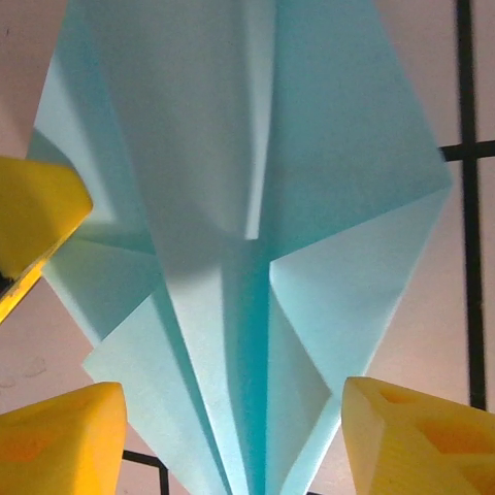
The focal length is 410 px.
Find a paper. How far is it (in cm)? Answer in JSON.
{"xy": [249, 143], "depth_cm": 12.5}
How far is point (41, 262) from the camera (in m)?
0.12
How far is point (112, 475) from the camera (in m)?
0.09
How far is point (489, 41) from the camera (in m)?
0.10
